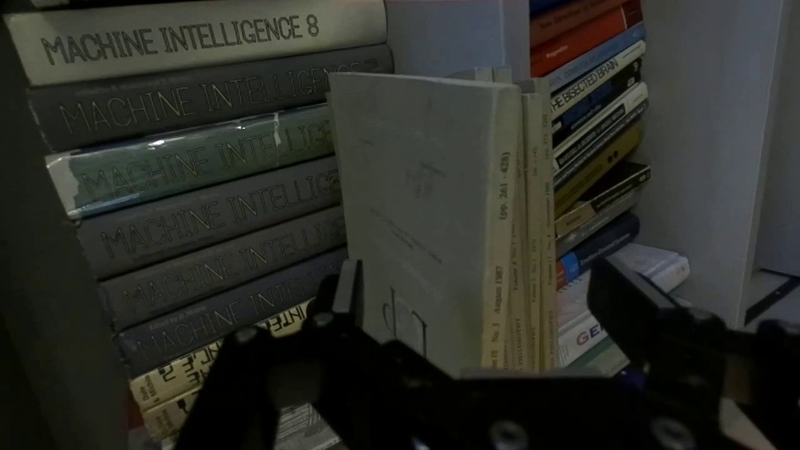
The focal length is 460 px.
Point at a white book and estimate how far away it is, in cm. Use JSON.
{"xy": [98, 42], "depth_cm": 28.3}
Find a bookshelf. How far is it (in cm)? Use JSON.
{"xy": [715, 38], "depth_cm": 52.0}
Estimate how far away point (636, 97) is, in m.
0.59
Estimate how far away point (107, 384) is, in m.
0.48
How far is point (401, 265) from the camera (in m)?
0.25
